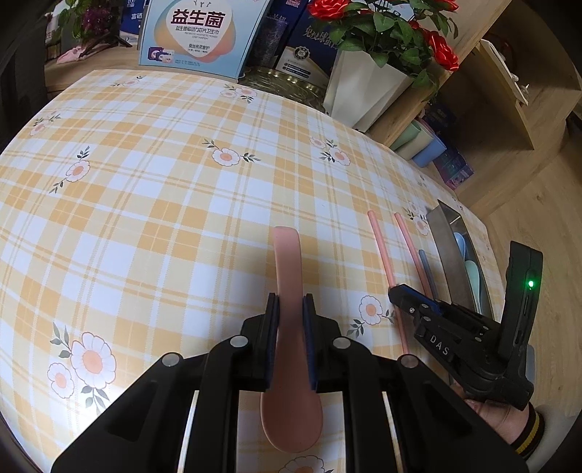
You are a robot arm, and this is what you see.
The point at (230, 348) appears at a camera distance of 7 centimeters.
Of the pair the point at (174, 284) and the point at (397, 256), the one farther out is the point at (397, 256).
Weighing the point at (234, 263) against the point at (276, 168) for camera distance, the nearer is the point at (234, 263).
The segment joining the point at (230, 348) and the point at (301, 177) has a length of 22 centimeters.
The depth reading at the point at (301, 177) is 26 centimeters.
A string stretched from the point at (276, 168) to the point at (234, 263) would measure 13 centimeters.
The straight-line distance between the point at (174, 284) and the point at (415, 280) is 27 centimeters.
